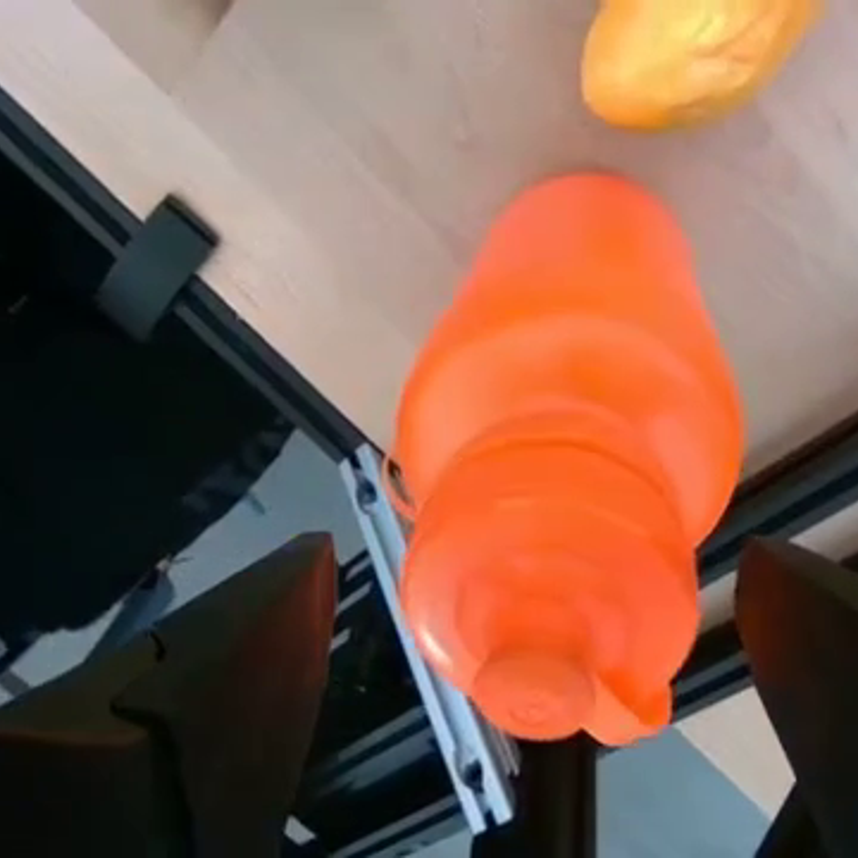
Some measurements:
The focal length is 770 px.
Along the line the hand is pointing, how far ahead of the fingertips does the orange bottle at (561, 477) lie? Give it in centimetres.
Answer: Roughly 0.9 cm ahead of the tips.
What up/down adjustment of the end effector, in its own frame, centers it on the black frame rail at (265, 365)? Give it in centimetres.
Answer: It's 2.8 cm down.
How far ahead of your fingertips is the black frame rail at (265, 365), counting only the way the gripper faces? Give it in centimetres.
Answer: About 20.2 cm, forward only.
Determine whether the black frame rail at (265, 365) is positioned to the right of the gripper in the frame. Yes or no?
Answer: no
